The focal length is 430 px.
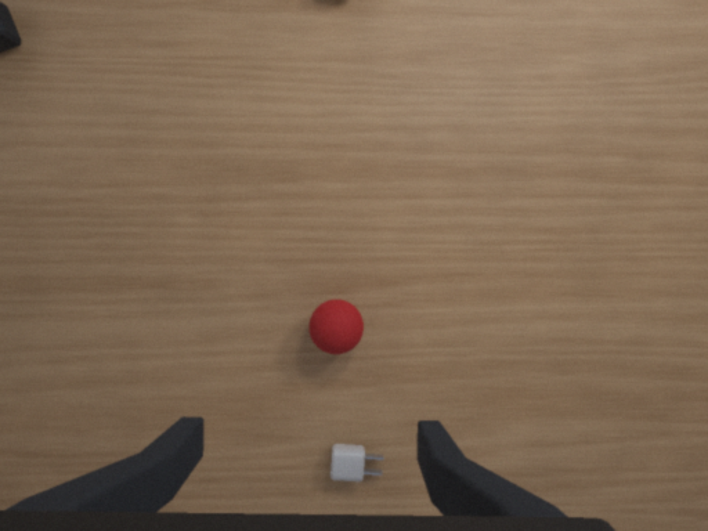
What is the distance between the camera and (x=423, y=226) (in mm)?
359

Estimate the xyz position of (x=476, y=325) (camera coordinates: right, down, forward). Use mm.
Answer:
(102, 50, 362)

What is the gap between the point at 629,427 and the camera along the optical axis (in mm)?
367

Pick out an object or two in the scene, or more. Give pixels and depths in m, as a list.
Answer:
- ball (336, 327): 0.317 m
- plug (351, 462): 0.344 m

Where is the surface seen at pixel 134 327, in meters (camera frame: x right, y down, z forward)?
(-0.180, 0.051, 0.356)

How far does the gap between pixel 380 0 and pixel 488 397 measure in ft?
1.115

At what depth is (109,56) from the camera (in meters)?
0.350

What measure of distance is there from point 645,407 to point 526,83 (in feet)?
0.951

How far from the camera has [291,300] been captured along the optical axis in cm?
35.8

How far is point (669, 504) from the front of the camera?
0.369m

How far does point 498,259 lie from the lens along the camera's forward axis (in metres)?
0.361

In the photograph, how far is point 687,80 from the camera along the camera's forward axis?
36.0cm

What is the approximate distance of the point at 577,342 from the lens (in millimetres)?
364

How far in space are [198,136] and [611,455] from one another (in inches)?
17.20

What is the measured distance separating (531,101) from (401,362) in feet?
0.794
